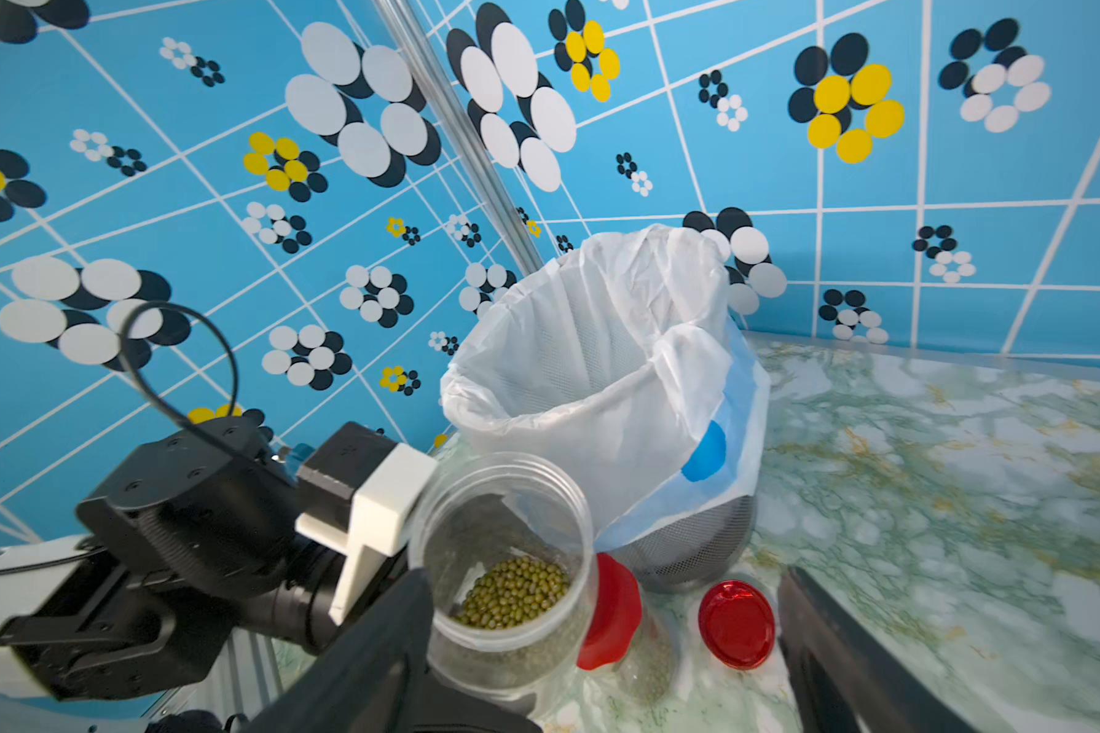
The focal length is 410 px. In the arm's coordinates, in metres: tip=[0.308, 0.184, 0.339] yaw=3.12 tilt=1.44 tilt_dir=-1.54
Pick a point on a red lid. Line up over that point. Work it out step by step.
Red lid: at (737, 621)
Spot straight below the gripper: below the picture
Gap right in the picture ≈ 0.014 m
Gap up in the picture ≈ 0.130 m
Picture right, in the arm's axes = (cos(yaw), sin(yaw)) = (cos(3.12), sin(3.12)) = (-1.000, 0.022)
Picture up, in the arm's axes = (-sin(yaw), cos(yaw)) = (-0.022, -1.000)
Move = gap right · picture right + gap up · picture up = 0.014 · (-1.000, 0.022) + 0.130 · (-0.022, -1.000) = (-0.017, -0.130) m
Target = tip + move = (0.308, 0.184) + (-0.017, -0.130) = (0.291, 0.054) m
Distance to move = √((-0.017)² + (-0.130)²) = 0.131 m
Lined up to begin with (within 0.02 m)? 0.131 ≥ 0.02, so no
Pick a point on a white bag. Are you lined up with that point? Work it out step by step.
White bag: at (589, 370)
Spot straight below the gripper: below the picture
Gap right in the picture ≈ -0.073 m
Gap up in the picture ≈ 0.331 m
Picture right, in the arm's axes = (cos(yaw), sin(yaw)) = (cos(3.12), sin(3.12)) = (-1.000, 0.022)
Picture up, in the arm's axes = (-sin(yaw), cos(yaw)) = (-0.022, -1.000)
Move = gap right · picture right + gap up · picture up = -0.073 · (-1.000, 0.022) + 0.331 · (-0.022, -1.000) = (0.066, -0.333) m
Target = tip + move = (0.308, 0.184) + (0.066, -0.333) = (0.374, -0.149) m
Distance to move = √(0.066² + (-0.333)²) = 0.339 m
Lined up (within 0.02 m)? 0.339 ≥ 0.02, so no
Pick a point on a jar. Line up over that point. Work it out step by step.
Jar: at (630, 654)
Spot straight below the gripper: below the picture
Gap right in the picture ≈ -0.062 m
Gap up in the picture ≈ 0.083 m
Picture right, in the arm's axes = (cos(yaw), sin(yaw)) = (cos(3.12), sin(3.12)) = (-1.000, 0.022)
Picture up, in the arm's axes = (-sin(yaw), cos(yaw)) = (-0.022, -1.000)
Move = gap right · picture right + gap up · picture up = -0.062 · (-1.000, 0.022) + 0.083 · (-0.022, -1.000) = (0.060, -0.084) m
Target = tip + move = (0.308, 0.184) + (0.060, -0.084) = (0.368, 0.100) m
Distance to move = √(0.060² + (-0.084)²) = 0.103 m
Lined up to begin with (within 0.02 m)? 0.103 ≥ 0.02, so no
